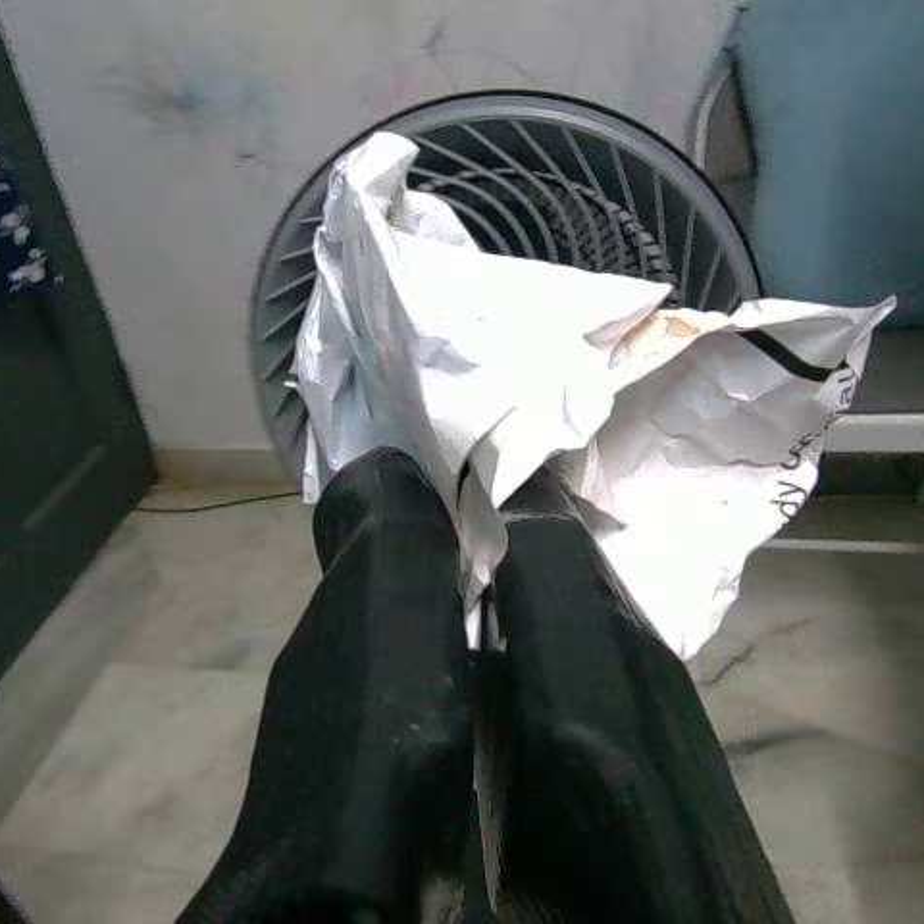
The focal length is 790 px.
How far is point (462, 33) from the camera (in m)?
1.056
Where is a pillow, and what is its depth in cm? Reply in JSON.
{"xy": [874, 97], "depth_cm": 88.4}
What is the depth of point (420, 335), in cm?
7.6
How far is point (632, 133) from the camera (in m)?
0.372
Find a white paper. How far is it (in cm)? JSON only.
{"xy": [455, 355], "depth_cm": 7.6}
